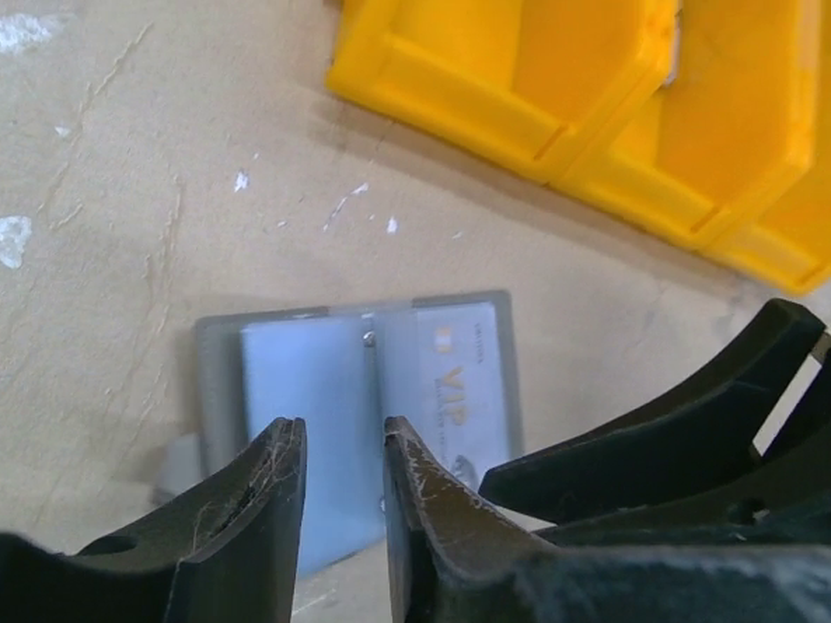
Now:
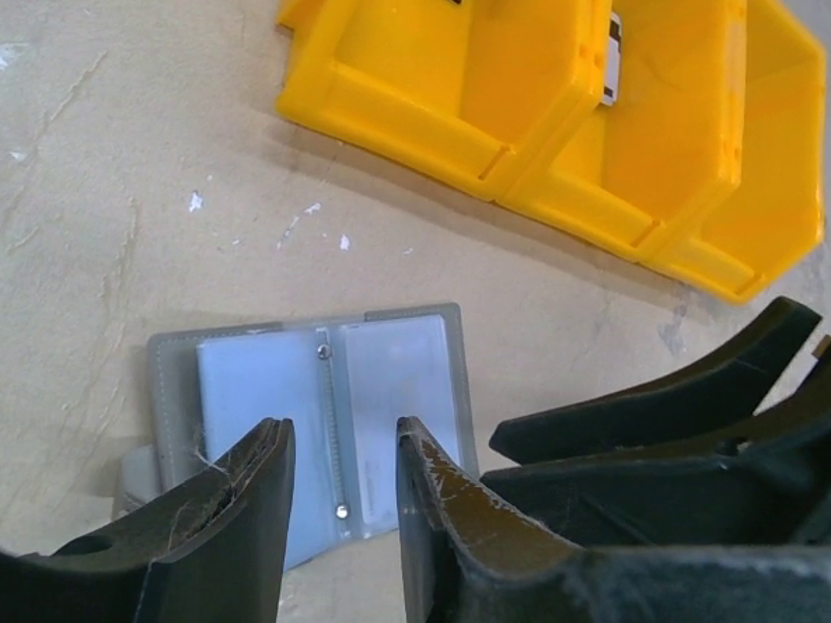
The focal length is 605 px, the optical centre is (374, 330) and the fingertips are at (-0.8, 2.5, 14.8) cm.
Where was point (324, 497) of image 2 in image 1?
[368, 490]
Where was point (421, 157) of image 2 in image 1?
[473, 136]
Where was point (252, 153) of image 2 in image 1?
[299, 131]
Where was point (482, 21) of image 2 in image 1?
out of view
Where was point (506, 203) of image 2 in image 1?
[561, 186]
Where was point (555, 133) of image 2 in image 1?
[617, 112]
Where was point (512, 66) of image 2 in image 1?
[571, 39]
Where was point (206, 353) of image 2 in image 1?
[251, 338]
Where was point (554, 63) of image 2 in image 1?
[618, 35]
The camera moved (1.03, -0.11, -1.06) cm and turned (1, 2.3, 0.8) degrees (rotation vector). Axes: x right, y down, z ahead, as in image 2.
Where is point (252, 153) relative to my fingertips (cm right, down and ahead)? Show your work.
Same point in image 1: (299, 131)
Lens distortion: small
With the camera's turn undone = (299, 131) rotated by (-1, -2.3, -0.8) degrees = (272, 143)
Parallax in x = 272 - 252 = 20 px
Pixels from centre = 272 - 374 = -102 px
Depth = (focal length * move right - pixels from centre * move ahead) / parallax = (605 * 1.03 - (-102) * (-1.06)) / 20 = (623.15 - 108.12) / 20 = 515.03 / 20 = 25.8 cm
Right of the camera = (x - centre x) * depth / focal length = (252 - 374) * 25.8 / 605 = -5.2 cm
Down from the camera = (y - centre y) * depth / focal length = (153 - 330) * 25.8 / 605 = -7.5 cm
From the fingertips = (right, down, depth) - fingertips = (-5.2, -7.5, 25.8) - (-0.8, 2.5, 14.8) = (-4.4, -10.0, 11.0) cm
Between the fingers? no
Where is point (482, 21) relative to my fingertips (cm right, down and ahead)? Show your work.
Same point in image 1: out of view, so can't triangulate
Depth: about 32.5 cm
Right of the camera: about 5.9 cm
Down from the camera: about -16.8 cm
From the fingertips = (right, down, depth) - fingertips = (5.9, -16.8, 32.5) - (-0.8, 2.5, 14.8) = (6.7, -19.3, 17.7) cm
Between the fingers? no
